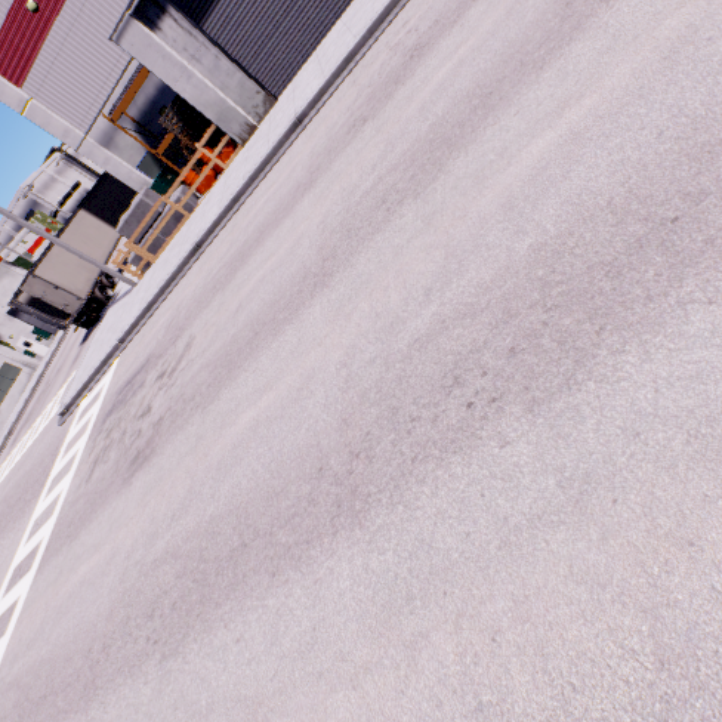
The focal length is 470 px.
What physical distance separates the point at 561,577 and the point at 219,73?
18078 millimetres

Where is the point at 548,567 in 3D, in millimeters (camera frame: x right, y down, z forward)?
(1095, 1201, 2780)

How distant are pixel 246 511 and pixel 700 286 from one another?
489 centimetres

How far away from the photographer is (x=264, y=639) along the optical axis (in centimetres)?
432

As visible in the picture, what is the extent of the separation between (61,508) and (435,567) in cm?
1235

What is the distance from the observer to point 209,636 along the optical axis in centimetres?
496

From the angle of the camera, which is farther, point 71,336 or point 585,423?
point 71,336

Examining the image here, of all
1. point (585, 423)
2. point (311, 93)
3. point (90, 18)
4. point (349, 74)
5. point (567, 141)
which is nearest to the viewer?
point (585, 423)

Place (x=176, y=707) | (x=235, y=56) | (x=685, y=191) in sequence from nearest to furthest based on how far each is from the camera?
(x=685, y=191) → (x=176, y=707) → (x=235, y=56)

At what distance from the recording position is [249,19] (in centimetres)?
1517

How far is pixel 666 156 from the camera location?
348cm

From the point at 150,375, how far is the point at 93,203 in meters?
24.0

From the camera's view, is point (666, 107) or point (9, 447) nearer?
point (666, 107)

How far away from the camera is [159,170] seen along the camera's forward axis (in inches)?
997

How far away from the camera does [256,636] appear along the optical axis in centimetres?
442

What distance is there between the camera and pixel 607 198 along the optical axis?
3.72 meters

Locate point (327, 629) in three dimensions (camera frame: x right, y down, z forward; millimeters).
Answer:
(-259, 2119, 3824)

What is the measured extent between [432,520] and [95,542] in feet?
26.5

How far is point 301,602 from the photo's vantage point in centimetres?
419

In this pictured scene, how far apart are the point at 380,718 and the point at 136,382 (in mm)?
11669

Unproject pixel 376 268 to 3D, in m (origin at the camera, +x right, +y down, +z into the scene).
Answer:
(0.20, -1.19, 6.02)

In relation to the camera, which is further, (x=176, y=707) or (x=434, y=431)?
(x=176, y=707)

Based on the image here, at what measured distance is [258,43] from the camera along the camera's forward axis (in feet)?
51.3
